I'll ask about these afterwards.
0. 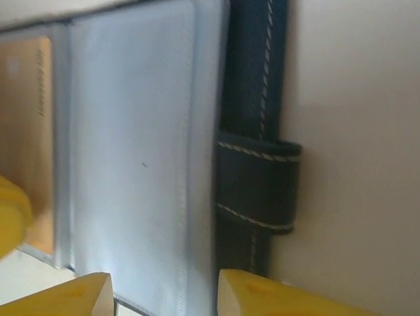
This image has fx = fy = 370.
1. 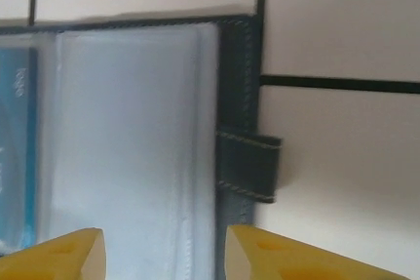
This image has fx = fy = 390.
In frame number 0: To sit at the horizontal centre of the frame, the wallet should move right.
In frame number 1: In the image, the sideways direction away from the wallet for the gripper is right.
